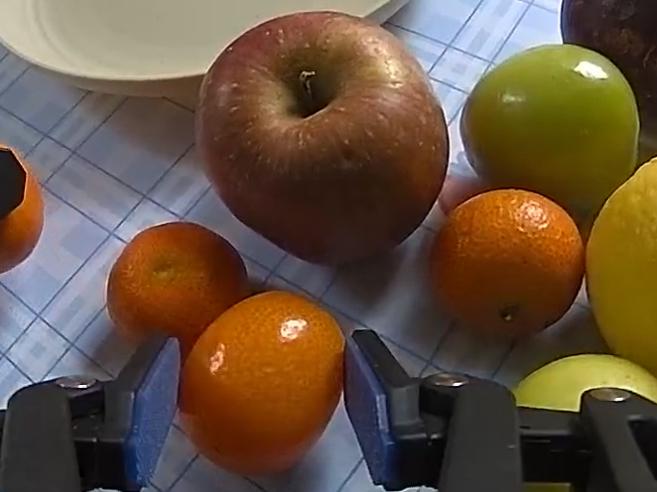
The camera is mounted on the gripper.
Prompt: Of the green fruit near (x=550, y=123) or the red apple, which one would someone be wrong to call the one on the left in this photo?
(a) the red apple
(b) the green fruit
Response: b

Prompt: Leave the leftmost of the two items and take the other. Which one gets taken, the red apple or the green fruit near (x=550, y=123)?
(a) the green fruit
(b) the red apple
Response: a

